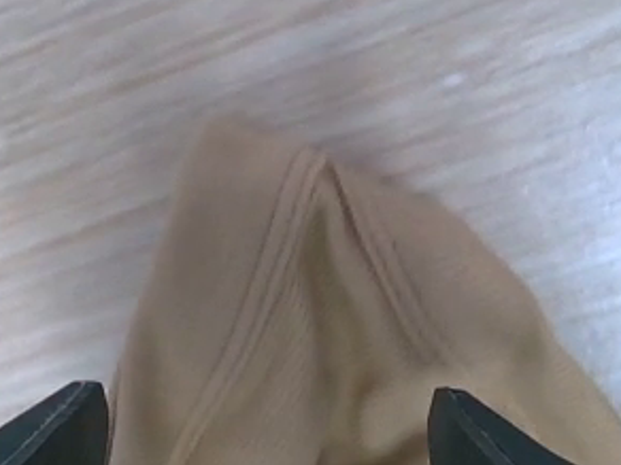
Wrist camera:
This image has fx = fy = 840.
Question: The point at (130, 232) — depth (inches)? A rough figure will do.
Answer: The point at (130, 232) appears at a camera distance of 7 inches.

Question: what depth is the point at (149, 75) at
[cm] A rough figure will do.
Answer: From the viewpoint of this photo, the point at (149, 75) is 17 centimetres away.

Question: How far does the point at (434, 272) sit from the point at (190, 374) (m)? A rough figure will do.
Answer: The estimated distance from the point at (434, 272) to the point at (190, 374) is 0.05 metres.

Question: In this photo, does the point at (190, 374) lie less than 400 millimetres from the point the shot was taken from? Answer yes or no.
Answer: yes

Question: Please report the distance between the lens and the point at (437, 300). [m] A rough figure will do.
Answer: The z-distance from the camera to the point at (437, 300) is 0.17 metres.

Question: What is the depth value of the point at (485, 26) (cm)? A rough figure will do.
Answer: From the viewpoint of this photo, the point at (485, 26) is 16 centimetres away.

